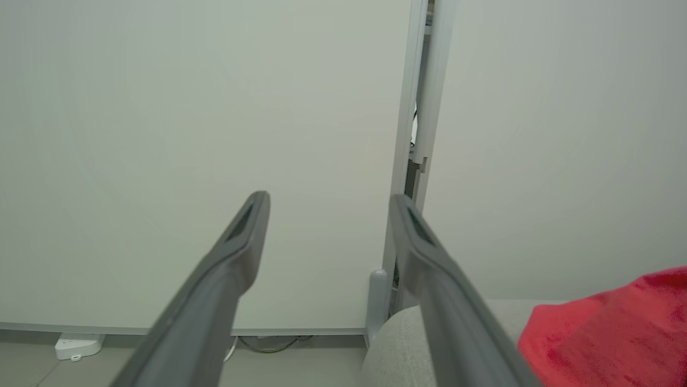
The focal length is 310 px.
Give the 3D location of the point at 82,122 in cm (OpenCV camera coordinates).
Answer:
(-48.3, -13.1, 53.0)

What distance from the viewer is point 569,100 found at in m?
0.62

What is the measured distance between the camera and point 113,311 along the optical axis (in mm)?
664

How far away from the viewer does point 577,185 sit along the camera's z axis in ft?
2.25

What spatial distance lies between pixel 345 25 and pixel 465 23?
221 millimetres

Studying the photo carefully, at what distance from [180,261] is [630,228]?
1.05m

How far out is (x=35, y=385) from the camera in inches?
23.52

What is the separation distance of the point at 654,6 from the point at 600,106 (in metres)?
0.21

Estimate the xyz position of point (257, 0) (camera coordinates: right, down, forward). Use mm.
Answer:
(-146, -329, 502)

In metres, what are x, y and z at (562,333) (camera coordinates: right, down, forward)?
(0.181, 0.116, 0.255)

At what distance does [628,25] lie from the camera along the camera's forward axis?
578mm

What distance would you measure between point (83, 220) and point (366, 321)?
0.65 metres

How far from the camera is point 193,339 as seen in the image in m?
0.06

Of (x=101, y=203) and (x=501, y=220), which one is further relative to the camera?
(x=501, y=220)

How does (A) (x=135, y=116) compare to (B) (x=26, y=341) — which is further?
(B) (x=26, y=341)

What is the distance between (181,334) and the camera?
0.06 m

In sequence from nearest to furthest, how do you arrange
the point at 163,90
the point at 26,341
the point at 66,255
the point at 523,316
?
the point at 523,316 < the point at 163,90 < the point at 66,255 < the point at 26,341

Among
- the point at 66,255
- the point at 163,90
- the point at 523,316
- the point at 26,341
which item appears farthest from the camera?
the point at 26,341

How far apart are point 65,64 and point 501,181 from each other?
873 millimetres

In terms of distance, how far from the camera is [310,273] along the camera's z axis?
68.5 cm

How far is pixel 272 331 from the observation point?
725mm

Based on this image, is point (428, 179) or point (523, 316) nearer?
point (523, 316)

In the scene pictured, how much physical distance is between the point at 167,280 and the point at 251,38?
530mm
